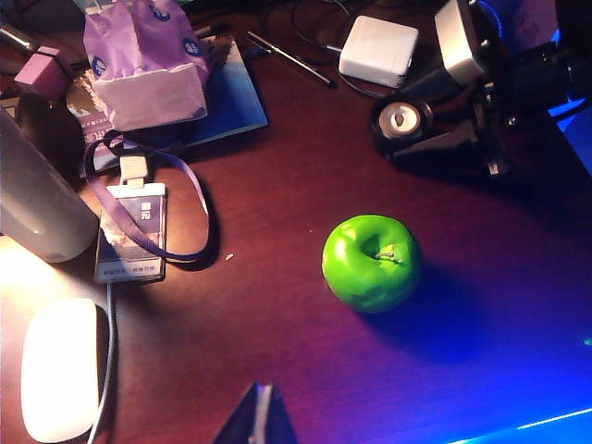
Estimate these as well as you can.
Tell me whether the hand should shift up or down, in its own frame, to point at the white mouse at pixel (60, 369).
down
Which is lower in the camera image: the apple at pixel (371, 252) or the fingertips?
the fingertips
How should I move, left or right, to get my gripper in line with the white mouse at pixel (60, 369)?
left
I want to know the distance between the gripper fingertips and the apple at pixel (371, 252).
approx. 23 centimeters
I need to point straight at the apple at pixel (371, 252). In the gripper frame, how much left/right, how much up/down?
right 6 centimeters, then down 9 centimeters
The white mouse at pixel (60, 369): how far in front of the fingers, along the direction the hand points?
approx. 17 centimeters
